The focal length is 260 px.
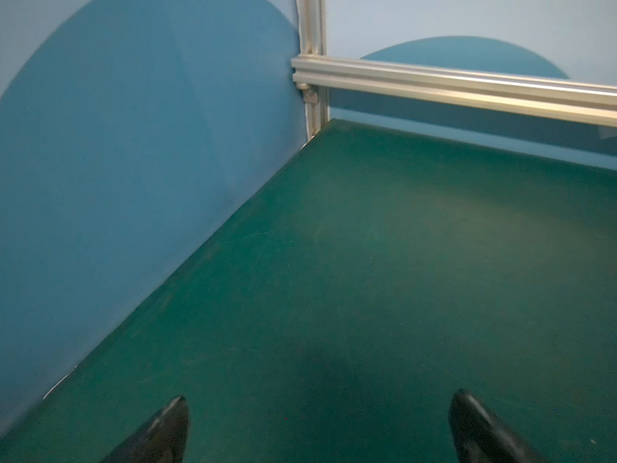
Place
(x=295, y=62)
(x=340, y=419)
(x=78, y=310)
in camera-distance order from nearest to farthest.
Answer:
1. (x=340, y=419)
2. (x=78, y=310)
3. (x=295, y=62)

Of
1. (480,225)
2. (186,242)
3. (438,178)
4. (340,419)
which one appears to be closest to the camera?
(340,419)

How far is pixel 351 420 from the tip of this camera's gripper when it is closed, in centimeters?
10.3

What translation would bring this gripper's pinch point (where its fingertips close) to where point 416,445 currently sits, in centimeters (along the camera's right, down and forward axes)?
(6.7, 7.0, 6.5)

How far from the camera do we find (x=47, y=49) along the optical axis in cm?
20.8

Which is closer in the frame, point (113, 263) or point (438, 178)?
point (113, 263)

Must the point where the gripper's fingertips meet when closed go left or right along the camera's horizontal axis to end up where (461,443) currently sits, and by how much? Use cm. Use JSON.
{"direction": "right", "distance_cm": 4.6}

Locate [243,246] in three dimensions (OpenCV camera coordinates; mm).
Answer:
(-71, 17, 288)

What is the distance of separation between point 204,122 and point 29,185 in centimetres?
16.8

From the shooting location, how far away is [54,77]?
8.40 inches

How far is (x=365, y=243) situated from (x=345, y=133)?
231mm

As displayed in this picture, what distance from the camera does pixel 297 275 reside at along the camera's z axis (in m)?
0.254

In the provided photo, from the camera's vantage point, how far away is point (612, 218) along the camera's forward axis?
271 mm

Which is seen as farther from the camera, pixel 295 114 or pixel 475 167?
pixel 295 114

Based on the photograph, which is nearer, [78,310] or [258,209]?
[78,310]

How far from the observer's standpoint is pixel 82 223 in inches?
9.42

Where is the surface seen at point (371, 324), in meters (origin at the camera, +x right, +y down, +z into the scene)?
(0.054, 0.074, 0.213)

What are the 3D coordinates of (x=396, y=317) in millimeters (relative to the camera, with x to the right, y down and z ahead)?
(76, 70, 215)

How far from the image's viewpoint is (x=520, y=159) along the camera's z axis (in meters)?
0.357

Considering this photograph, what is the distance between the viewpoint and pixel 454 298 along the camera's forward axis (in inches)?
8.73

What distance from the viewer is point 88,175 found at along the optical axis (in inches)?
9.40

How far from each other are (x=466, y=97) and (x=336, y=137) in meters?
0.184

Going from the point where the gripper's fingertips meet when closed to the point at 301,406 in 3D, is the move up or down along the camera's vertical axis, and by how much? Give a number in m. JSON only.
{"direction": "down", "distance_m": 0.058}

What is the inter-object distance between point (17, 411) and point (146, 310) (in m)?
0.112

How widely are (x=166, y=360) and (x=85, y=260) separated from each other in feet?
0.394

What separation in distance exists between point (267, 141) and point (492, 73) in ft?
0.981

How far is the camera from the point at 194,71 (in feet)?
0.995
